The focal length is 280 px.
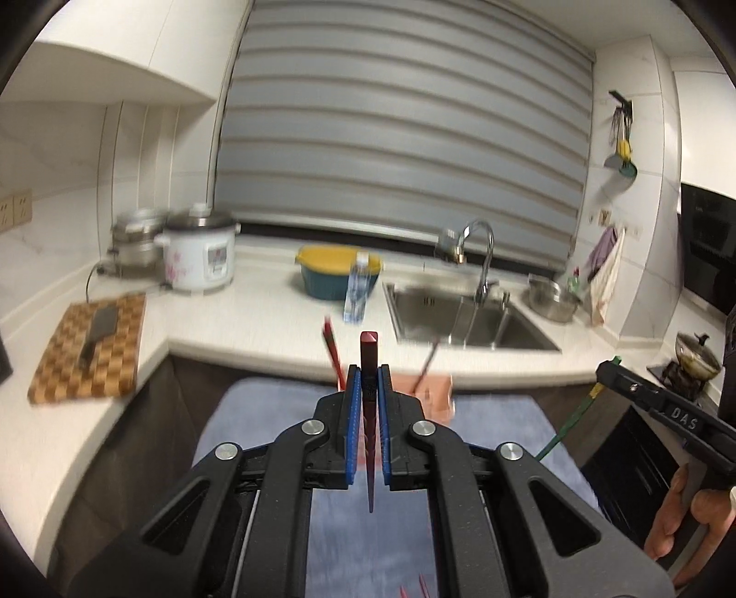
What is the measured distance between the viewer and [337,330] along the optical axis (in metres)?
0.71

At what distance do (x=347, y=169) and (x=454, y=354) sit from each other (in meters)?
0.76

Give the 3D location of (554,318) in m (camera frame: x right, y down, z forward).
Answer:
(0.773, 0.082, 0.990)

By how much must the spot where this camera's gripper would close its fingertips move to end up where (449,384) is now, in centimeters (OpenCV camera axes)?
(13.5, 10.7, 31.0)

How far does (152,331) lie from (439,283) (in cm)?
102.1

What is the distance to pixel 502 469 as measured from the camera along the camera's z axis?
0.05 m

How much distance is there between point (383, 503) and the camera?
1.129 feet

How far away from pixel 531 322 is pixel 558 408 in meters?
0.36

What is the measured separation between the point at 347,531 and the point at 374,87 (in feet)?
4.13

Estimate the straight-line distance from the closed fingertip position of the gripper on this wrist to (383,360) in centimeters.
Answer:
49.5

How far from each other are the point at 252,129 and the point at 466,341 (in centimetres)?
121.8

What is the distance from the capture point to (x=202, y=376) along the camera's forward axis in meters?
0.59

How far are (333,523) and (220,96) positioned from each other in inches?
52.11

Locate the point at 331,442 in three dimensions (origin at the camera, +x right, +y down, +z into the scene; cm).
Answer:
(-1.0, 4.1, 7.3)

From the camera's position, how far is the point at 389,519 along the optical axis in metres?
0.32

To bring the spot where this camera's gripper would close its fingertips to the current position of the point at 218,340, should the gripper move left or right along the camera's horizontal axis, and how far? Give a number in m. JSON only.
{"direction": "left", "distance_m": 0.340}

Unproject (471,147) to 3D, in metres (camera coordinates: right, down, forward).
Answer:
(0.413, -0.608, 0.969)

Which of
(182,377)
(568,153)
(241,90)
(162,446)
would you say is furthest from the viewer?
(568,153)

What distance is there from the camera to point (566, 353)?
0.76m

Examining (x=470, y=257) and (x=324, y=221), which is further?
(x=470, y=257)

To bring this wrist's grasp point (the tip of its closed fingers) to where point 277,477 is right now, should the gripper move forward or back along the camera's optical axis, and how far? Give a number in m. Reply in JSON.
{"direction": "back", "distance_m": 0.078}

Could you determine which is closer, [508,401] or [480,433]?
[480,433]

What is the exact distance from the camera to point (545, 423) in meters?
0.52

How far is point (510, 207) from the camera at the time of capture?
107.7cm

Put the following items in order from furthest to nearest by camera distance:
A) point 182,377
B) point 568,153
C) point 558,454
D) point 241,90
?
point 568,153, point 241,90, point 182,377, point 558,454

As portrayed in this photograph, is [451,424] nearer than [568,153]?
Yes

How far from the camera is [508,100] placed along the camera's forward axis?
878mm
